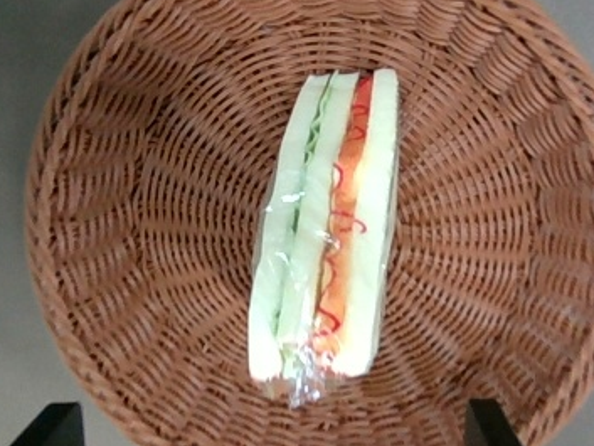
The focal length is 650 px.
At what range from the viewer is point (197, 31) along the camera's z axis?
1.034 ft

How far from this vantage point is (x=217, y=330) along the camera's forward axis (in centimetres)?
38.0

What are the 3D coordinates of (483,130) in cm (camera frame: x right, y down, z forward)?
(9.5, -4.7, 32.2)

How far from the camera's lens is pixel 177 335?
0.383 m

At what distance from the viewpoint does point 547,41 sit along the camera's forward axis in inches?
10.66

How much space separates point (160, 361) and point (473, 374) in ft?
0.571

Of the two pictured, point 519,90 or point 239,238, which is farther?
point 239,238

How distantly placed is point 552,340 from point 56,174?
259mm

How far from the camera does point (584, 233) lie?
301 mm

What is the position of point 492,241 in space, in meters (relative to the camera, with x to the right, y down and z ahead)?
(0.102, 0.010, 0.334)

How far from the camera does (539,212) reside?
0.334 metres

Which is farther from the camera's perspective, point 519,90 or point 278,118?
point 278,118

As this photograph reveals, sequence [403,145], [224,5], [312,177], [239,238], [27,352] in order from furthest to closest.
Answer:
[27,352] → [239,238] → [403,145] → [224,5] → [312,177]

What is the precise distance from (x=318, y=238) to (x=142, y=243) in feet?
0.467

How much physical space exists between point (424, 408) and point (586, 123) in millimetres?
182

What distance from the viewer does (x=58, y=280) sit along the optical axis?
1.122ft

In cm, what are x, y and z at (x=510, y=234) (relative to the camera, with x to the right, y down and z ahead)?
(11.2, 0.6, 33.5)

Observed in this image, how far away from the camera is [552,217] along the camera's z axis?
323 millimetres

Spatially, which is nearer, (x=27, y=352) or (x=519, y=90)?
(x=519, y=90)

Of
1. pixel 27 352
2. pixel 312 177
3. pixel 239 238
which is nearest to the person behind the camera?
pixel 312 177

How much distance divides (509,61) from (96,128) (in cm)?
20.0

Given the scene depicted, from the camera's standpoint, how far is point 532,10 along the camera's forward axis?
267 mm

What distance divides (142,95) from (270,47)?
0.068m
